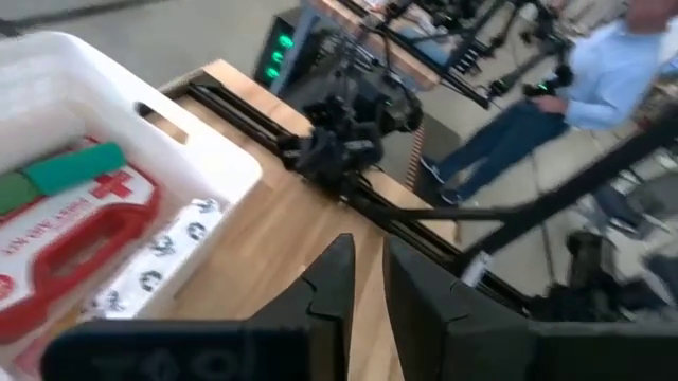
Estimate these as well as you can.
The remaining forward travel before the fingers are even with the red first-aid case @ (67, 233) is 263 millimetres.
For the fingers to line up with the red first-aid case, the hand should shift 335 millimetres left.
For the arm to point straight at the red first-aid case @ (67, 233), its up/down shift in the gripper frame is 125 millimetres down.
